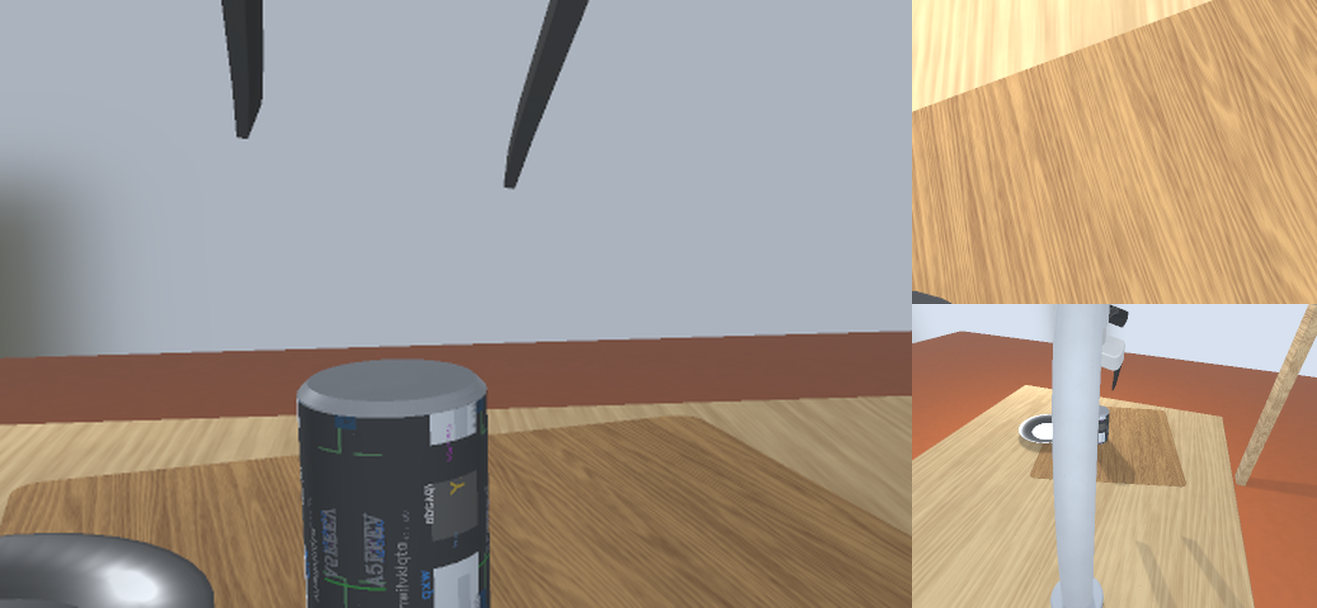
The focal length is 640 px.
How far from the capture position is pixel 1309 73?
41.1 centimetres

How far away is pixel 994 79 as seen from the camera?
463 mm

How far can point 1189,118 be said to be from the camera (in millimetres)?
415

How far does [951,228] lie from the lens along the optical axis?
0.419 metres
